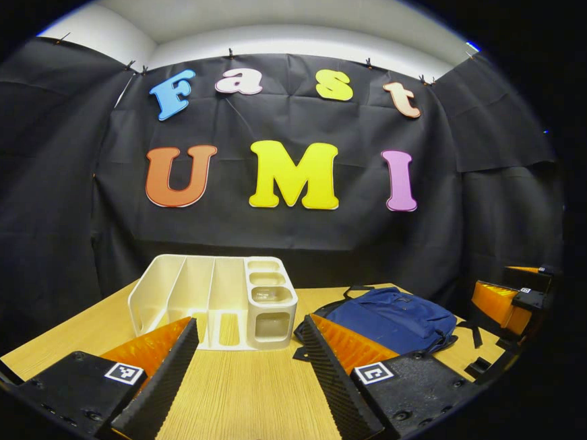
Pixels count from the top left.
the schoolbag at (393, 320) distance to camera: 42.2 centimeters
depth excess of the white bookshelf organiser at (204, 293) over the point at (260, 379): 24.8 centimeters
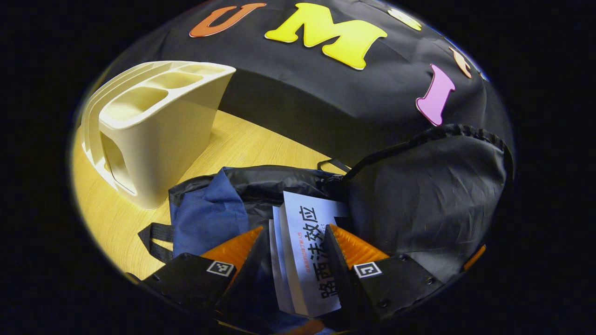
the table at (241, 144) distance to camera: 32.7 centimeters
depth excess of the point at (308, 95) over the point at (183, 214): 25.6 centimeters
